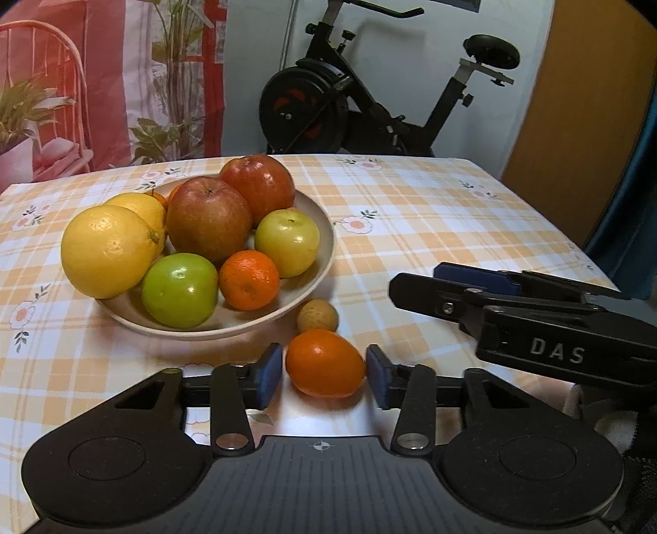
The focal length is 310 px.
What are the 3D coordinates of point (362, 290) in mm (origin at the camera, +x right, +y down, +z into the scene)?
(31, 9, 231)

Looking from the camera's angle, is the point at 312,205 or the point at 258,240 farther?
the point at 312,205

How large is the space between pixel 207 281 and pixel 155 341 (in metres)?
0.057

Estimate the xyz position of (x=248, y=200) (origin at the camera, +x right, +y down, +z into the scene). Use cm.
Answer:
(-5.8, -6.2, 23.4)

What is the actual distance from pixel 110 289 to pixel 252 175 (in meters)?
0.139

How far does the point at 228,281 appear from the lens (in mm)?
178

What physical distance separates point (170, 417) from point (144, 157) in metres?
0.807

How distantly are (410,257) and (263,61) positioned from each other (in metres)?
1.470

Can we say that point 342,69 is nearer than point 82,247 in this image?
No

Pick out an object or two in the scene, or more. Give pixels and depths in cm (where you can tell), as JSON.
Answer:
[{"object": "plate", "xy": [325, 230]}, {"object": "small brown fruit", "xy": [317, 315], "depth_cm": 17.8}, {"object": "kumquat", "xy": [325, 364], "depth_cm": 13.7}, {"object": "mandarin", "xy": [249, 279], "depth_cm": 17.8}]

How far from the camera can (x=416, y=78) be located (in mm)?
1103

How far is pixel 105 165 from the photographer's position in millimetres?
556

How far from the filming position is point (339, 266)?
247 mm

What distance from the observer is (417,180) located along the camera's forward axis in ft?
1.322

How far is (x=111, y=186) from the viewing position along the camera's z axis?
0.310 metres

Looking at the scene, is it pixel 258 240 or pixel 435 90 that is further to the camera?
pixel 435 90

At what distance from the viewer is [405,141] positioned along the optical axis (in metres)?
1.035

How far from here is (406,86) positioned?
1.146 meters
